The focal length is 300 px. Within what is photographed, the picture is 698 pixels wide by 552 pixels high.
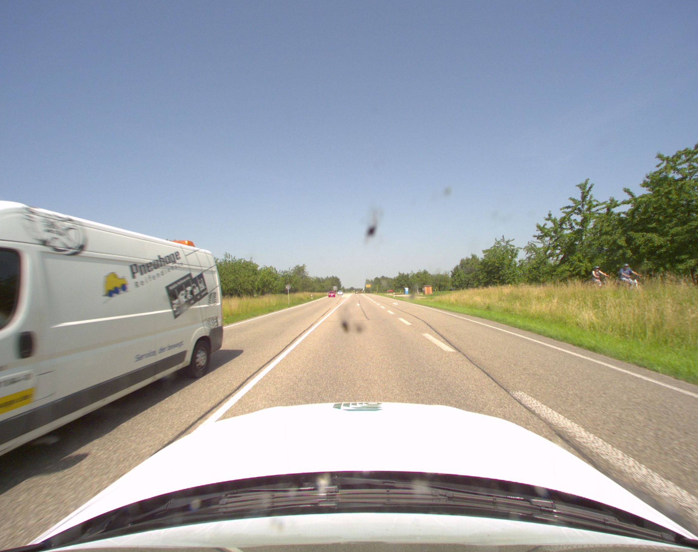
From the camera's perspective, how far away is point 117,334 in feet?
11.7

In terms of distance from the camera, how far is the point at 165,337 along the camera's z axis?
4442mm

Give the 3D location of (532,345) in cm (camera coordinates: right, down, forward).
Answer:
(481, 179, 767)

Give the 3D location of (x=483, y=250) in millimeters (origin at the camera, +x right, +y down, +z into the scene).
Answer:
(19830, -3644, 43877)

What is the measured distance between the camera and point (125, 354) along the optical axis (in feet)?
12.1

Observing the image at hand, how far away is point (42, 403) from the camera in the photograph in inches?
105

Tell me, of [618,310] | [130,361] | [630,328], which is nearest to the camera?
[130,361]

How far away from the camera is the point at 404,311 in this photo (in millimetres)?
21675

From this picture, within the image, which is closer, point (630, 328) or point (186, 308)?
point (186, 308)

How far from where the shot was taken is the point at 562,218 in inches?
927

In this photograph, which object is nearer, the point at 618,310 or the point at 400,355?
the point at 400,355

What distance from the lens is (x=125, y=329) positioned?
369cm

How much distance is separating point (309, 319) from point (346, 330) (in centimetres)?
565

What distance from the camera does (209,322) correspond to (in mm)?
5817

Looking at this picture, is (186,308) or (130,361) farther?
(186,308)

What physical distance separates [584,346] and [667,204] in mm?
16345

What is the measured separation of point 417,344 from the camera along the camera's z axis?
828cm

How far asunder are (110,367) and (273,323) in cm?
1192

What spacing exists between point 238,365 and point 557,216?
25.3 m

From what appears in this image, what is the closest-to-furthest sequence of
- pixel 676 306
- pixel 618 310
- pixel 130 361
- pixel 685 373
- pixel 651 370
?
pixel 130 361, pixel 685 373, pixel 651 370, pixel 676 306, pixel 618 310

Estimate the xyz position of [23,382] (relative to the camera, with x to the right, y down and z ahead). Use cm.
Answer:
(-275, 89, 253)

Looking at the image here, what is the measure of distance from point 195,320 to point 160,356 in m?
1.01

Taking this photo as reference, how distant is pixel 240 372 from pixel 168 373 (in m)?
1.47
